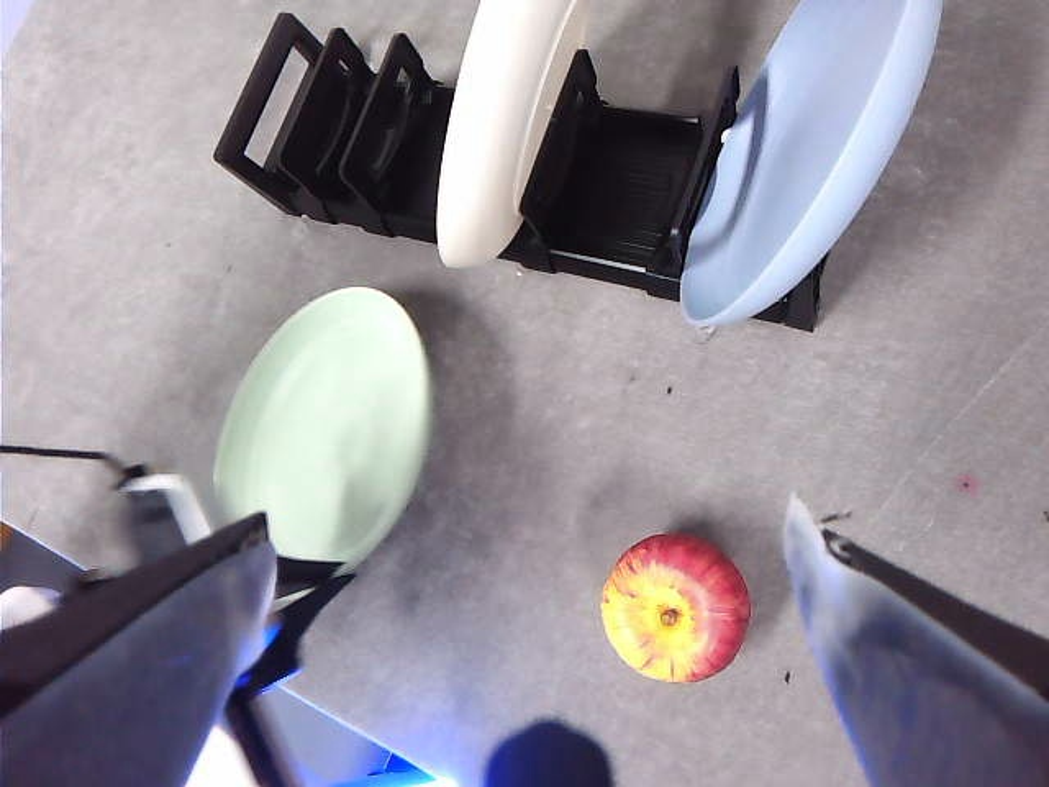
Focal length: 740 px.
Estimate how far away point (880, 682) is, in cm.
10.0
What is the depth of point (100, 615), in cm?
8.9
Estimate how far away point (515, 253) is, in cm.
47.7
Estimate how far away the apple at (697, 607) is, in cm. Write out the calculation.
Physical size ≈ 6.9 cm
Opposite edges: (602, 607), (749, 607)
Size in the image = 749 − 602 = 147 px
Depth = focal length × physical size / size in the image = 740 × 6.9 / 147 = 34.7 cm
